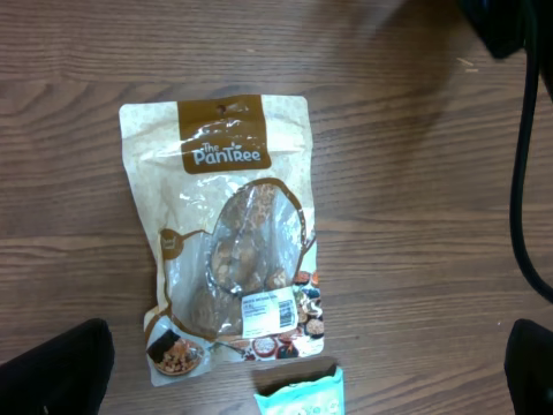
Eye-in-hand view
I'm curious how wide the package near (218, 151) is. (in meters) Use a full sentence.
In reality, the package near (218, 151) is 0.134 m wide.

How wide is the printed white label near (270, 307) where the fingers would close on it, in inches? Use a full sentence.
The printed white label near (270, 307) measures 1.8 in across.

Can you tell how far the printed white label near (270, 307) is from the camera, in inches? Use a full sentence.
The range from the camera to the printed white label near (270, 307) is 12.4 in.

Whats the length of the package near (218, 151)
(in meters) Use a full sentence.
Measured along its longest side, the package near (218, 151) is about 0.216 m.

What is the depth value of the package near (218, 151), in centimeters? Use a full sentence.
Measured from the camera, the package near (218, 151) is 29.6 cm away.

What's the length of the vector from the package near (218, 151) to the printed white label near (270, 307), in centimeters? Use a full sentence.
The distance separating the package near (218, 151) and the printed white label near (270, 307) is roughly 13.5 cm.

